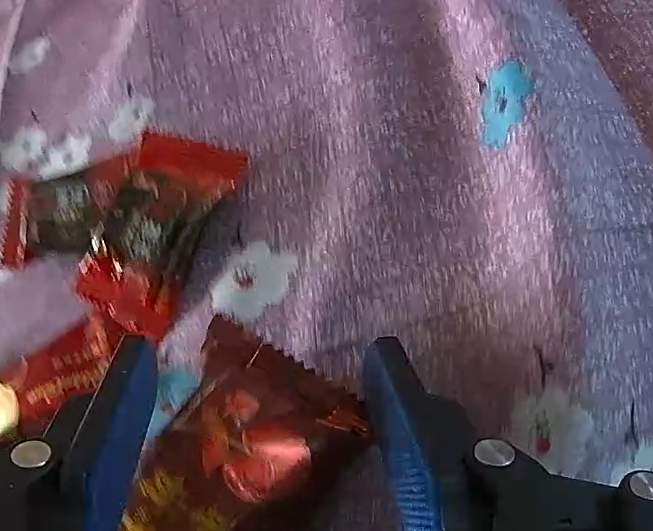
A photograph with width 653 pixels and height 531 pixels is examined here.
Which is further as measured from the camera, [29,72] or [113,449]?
[29,72]

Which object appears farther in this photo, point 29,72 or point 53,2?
point 53,2

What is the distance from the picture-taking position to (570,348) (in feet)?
0.342

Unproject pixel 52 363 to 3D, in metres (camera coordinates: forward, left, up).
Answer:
(0.152, 0.083, -0.032)

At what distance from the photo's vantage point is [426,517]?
78 millimetres

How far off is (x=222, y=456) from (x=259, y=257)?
2.41 inches

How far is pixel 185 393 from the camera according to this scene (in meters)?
0.142

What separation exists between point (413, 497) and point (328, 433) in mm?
25

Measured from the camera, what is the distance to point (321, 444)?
0.104 metres

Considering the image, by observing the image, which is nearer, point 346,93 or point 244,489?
point 244,489

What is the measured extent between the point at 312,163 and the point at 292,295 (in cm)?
4.0

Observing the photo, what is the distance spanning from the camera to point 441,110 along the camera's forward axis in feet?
0.487

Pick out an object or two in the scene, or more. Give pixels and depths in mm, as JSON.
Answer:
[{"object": "red snack packets", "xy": [124, 219], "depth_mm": 154}, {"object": "red packet", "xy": [240, 476], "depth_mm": 103}]

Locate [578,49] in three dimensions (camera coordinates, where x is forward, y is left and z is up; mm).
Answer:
(136, -74, 59)

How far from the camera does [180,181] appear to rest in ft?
0.517

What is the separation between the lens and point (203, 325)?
0.487 ft

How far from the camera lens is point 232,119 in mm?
174

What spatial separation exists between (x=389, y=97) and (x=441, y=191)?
3.5 cm
